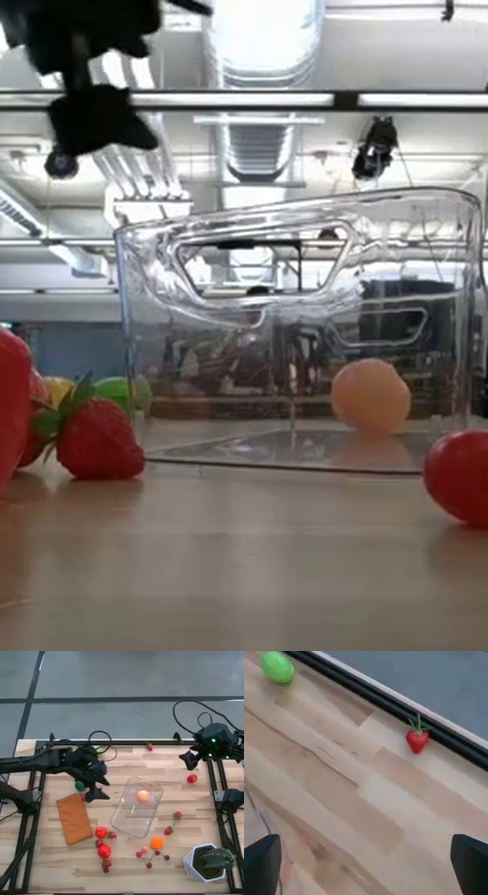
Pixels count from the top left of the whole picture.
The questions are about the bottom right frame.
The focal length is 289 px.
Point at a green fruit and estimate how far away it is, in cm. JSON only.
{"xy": [276, 665], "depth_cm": 49.1}
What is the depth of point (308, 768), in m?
0.457
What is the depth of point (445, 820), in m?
0.393
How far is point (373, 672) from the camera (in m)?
1.632
